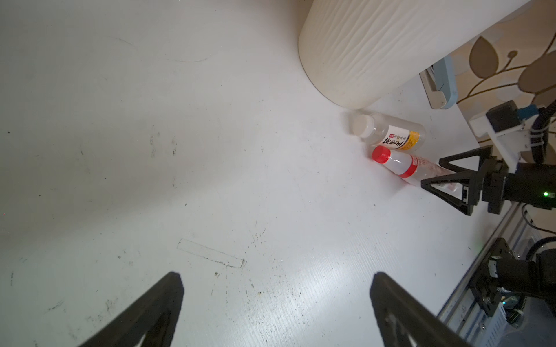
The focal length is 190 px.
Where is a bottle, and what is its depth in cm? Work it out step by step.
Pixel: (385, 130)
Edge pixels: (351, 123), (424, 140)
Size in the image = √((424 - 351)² + (140 - 123)²) = 75 px
Real size ≈ 15.0 cm
Depth = focal length × real size / size in the image = 190 × 15.0 / 75 = 38.0 cm
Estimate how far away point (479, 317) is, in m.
0.395
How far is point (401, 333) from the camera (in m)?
0.077
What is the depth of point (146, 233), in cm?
23.0
